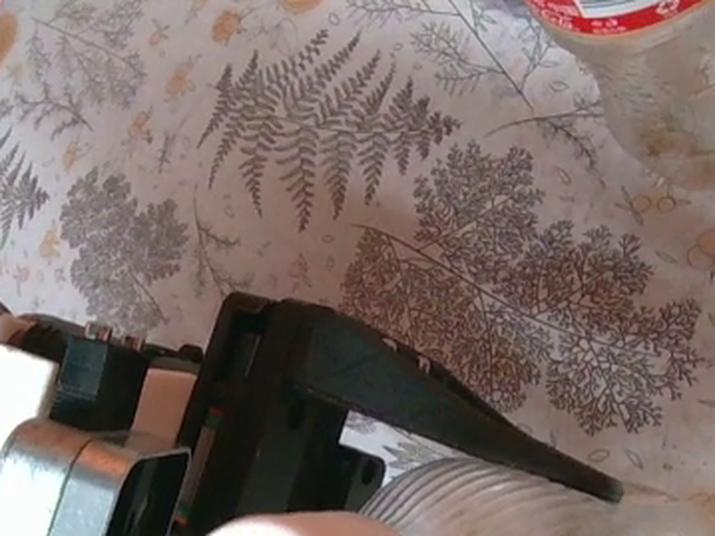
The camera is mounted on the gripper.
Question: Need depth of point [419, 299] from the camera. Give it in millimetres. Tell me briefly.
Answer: Along the camera's viewing axis, point [419, 299] is 332 mm out.

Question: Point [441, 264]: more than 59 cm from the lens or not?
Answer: No.

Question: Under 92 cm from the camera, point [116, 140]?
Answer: Yes.

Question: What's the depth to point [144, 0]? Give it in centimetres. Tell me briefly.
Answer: Point [144, 0] sits 49.6 cm from the camera.

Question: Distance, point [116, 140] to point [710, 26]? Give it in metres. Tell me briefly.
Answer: A string stretched from point [116, 140] to point [710, 26] would measure 0.368 m.

